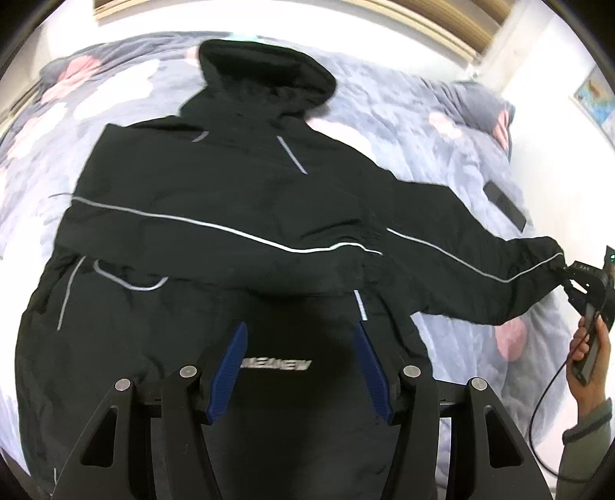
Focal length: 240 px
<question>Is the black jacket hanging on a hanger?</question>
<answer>No, it's lying flat.</answer>
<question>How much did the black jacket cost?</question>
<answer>The photo doesn't show a price, so I can't tell.</answer>
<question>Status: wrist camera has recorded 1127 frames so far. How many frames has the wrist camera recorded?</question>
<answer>The wrist camera has recorded 1127 frames.</answer>
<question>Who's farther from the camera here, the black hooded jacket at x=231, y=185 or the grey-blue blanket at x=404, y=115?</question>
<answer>grey-blue blanket</answer>
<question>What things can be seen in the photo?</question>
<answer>Black jacket, patterned bedding, gripper jaws, a hand holding a black device, a cable, a small dark rectangular object</answer>
